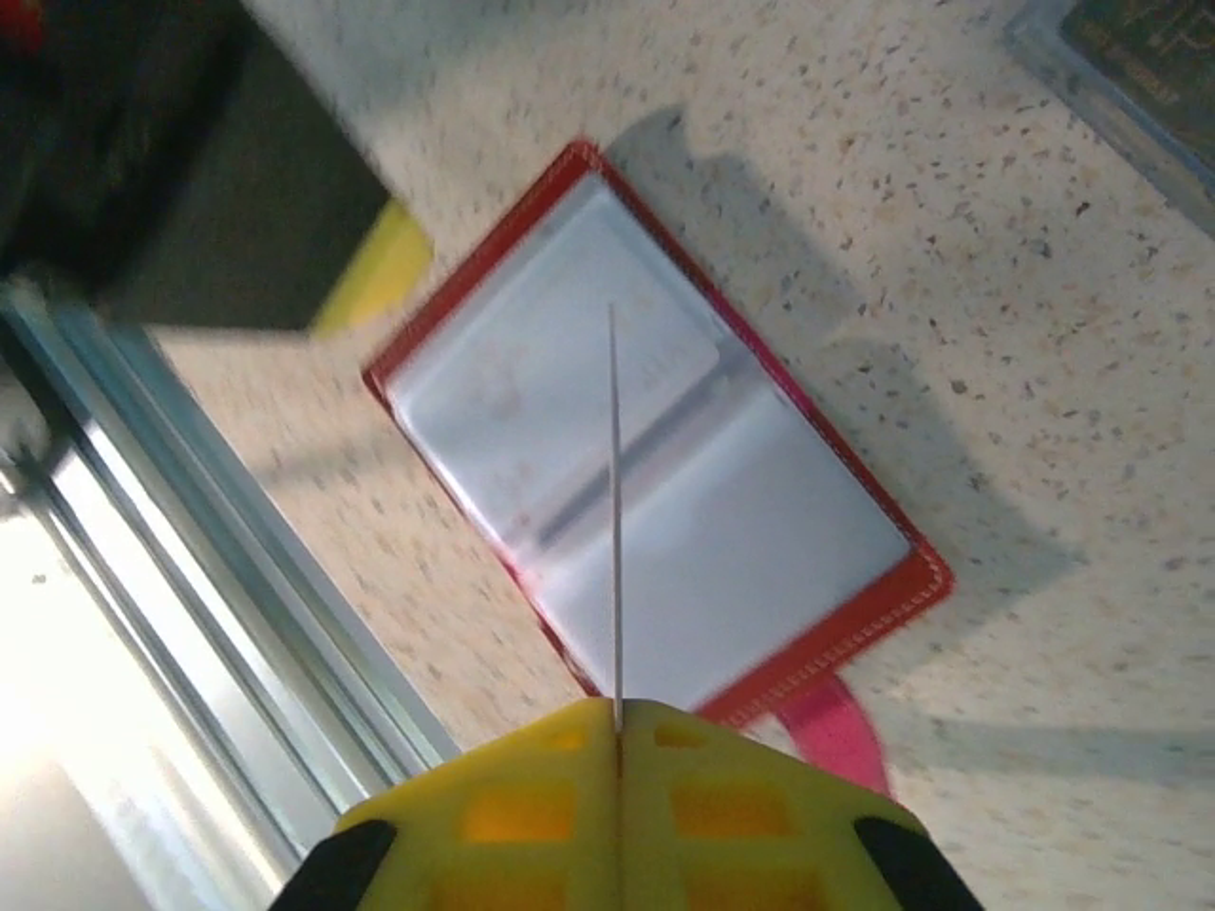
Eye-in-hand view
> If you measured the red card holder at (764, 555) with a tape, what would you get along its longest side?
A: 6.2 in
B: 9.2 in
A: 6.2 in
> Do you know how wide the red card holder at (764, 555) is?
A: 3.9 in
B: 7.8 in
A: 3.9 in
